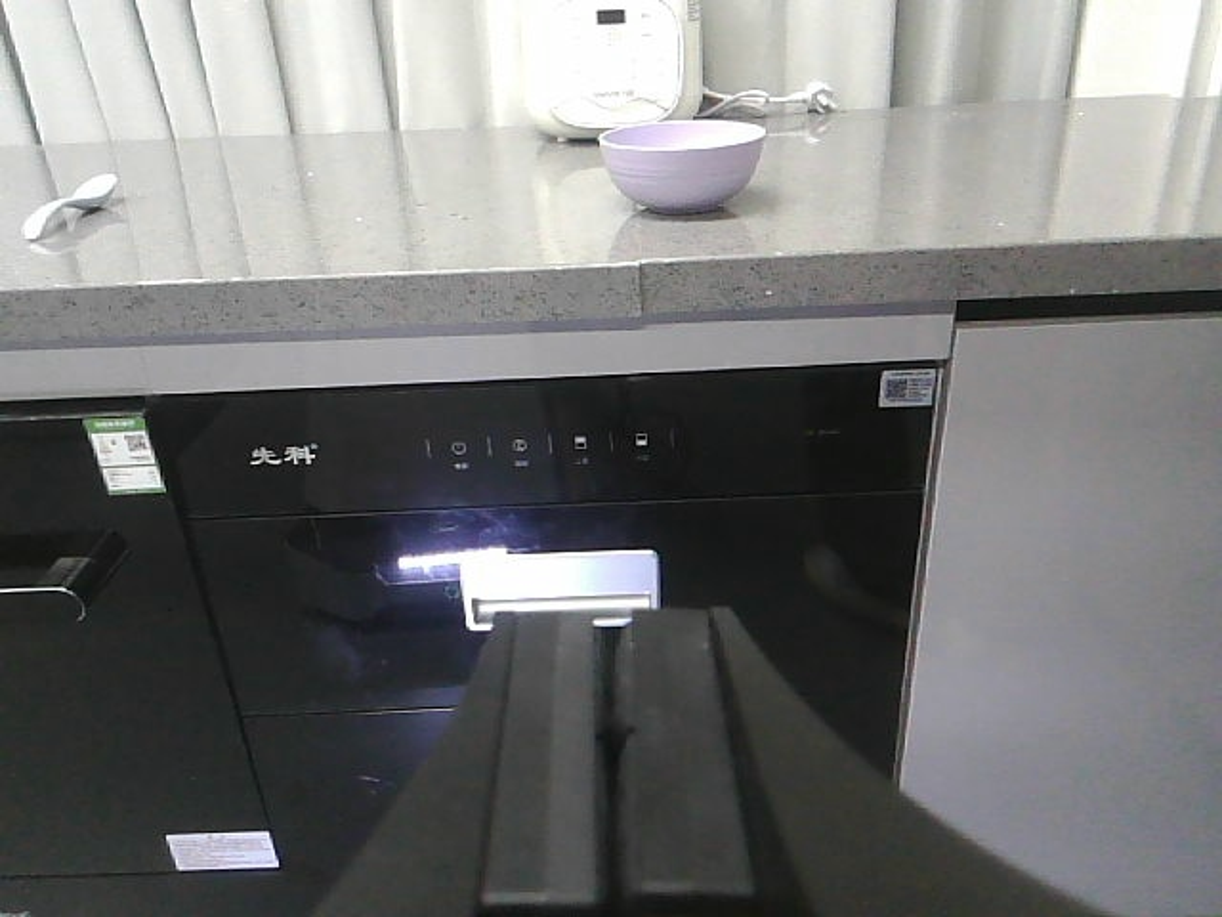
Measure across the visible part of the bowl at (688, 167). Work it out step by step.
Real span: about 11.6 cm
Edges: (606, 167), (755, 167)
Span in the image = 755 - 606 = 149 px
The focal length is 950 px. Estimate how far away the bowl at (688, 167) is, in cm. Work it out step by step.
Distance from the camera = focal length * real span / span in the image = 950 * 11.6 / 149 = 74.0 cm
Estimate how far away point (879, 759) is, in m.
0.876
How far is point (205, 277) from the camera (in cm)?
67.0
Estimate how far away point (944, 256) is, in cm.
65.6
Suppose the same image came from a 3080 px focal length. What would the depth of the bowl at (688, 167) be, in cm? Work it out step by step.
Distance from the camera = focal length * real span / span in the image = 3080 * 11.6 / 149 = 239.8 cm
